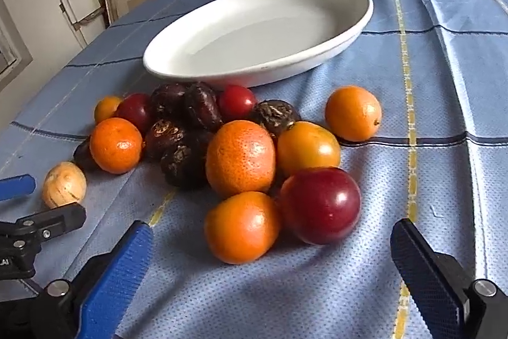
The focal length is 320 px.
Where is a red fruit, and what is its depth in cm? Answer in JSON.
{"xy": [321, 202], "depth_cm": 14.1}
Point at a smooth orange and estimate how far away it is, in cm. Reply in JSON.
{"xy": [117, 142], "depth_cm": 22.3}
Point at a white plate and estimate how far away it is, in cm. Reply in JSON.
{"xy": [267, 33], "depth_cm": 36.0}
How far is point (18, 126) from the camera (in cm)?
38.7
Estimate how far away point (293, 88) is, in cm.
27.2
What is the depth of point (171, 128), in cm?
23.7
